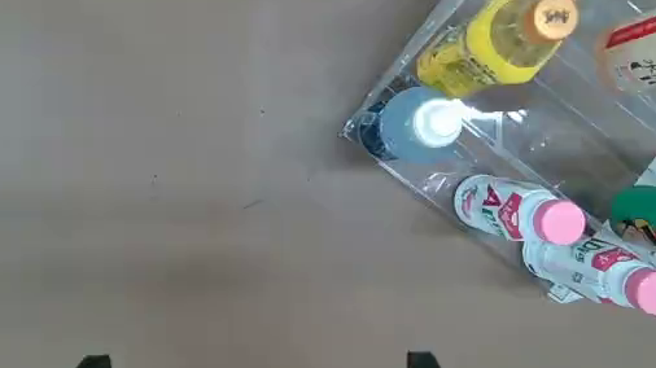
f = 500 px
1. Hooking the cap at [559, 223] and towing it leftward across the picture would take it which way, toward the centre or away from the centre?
Toward the centre
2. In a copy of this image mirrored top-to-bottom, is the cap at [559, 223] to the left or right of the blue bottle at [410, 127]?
Right
